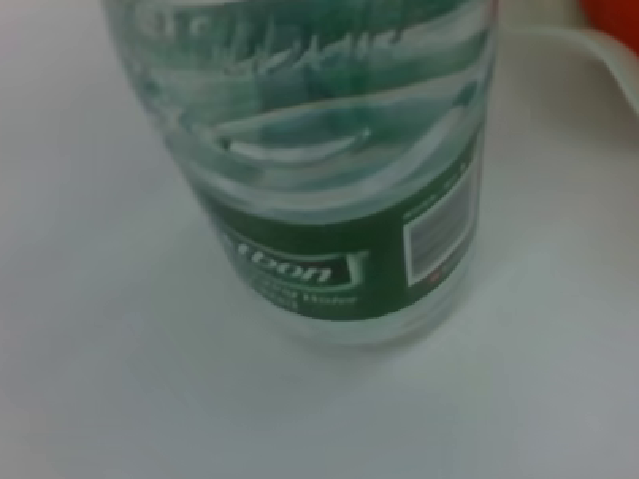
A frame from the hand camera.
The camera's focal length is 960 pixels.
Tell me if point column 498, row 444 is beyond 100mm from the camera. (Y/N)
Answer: Y
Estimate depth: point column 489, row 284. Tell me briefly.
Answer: Roughly 236mm from the viewpoint.
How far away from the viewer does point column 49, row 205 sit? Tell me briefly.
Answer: Its depth is about 258mm.
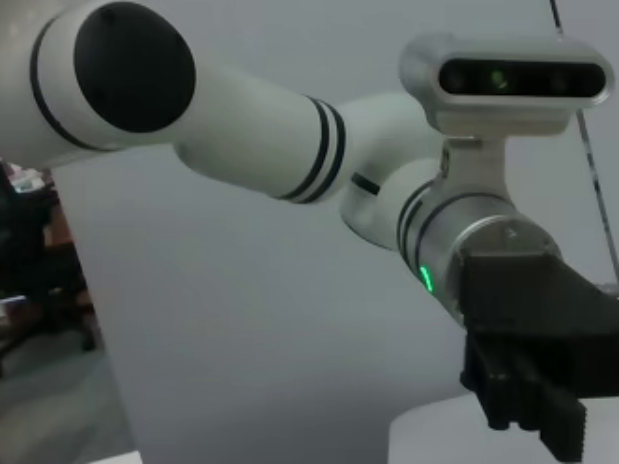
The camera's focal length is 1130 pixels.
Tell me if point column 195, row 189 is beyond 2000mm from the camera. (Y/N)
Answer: N
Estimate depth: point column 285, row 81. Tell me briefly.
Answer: Roughly 862mm from the viewpoint.
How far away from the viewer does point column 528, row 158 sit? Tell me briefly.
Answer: Its depth is about 868mm.
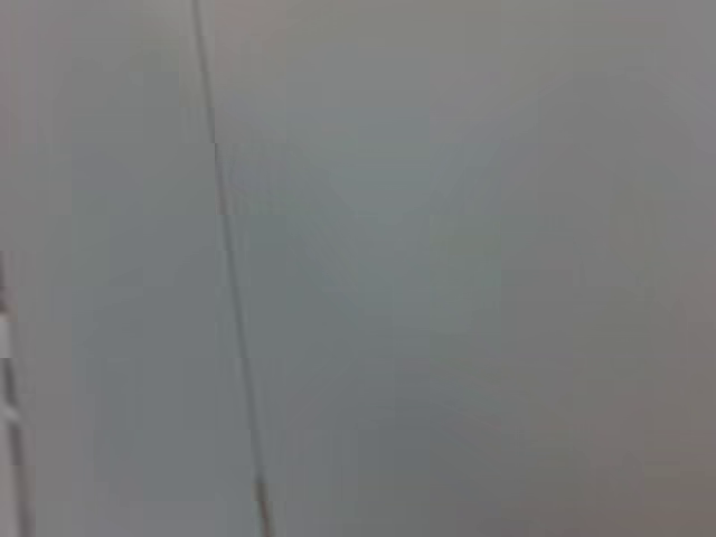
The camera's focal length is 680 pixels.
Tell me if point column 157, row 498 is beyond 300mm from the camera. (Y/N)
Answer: Y
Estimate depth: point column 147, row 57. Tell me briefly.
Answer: Roughly 598mm from the viewpoint.
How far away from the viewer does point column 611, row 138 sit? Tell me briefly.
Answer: Its depth is about 390mm.
